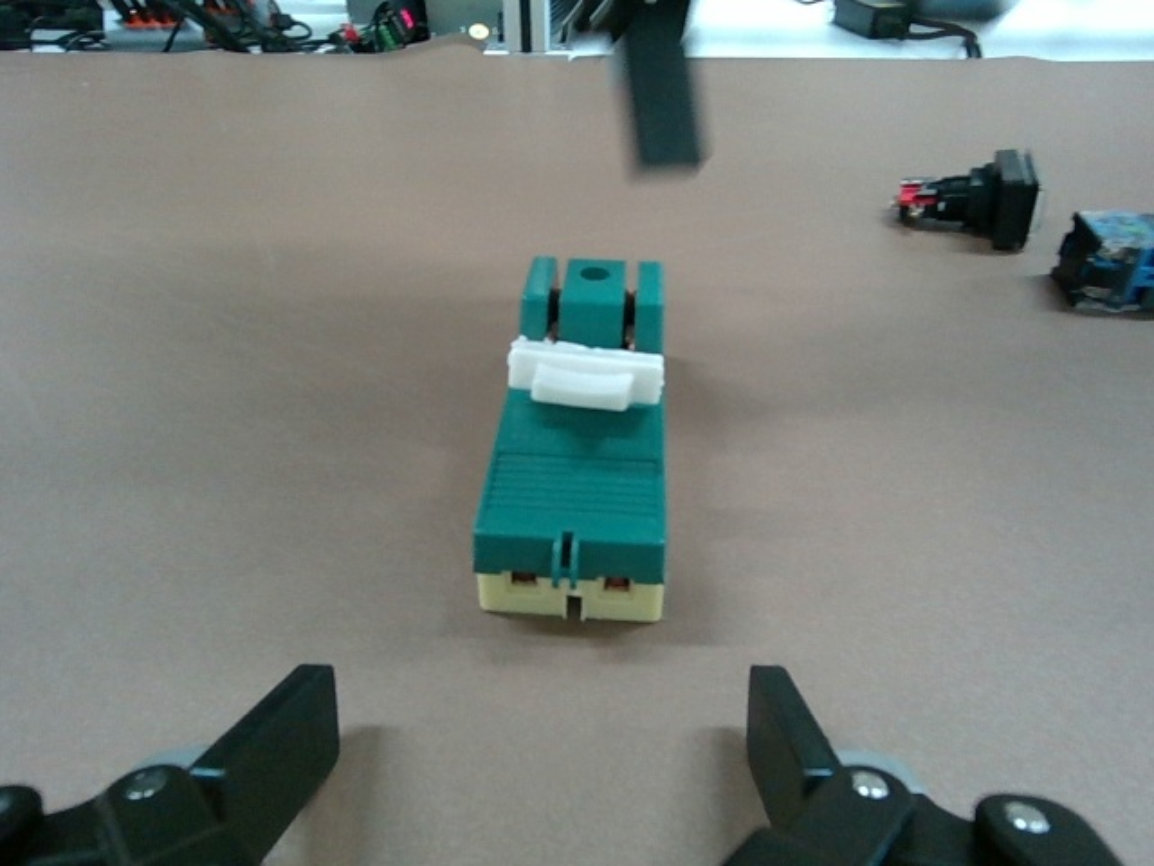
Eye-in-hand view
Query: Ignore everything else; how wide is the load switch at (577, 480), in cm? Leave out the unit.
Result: 4
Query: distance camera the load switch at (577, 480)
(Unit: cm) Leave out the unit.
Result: 16
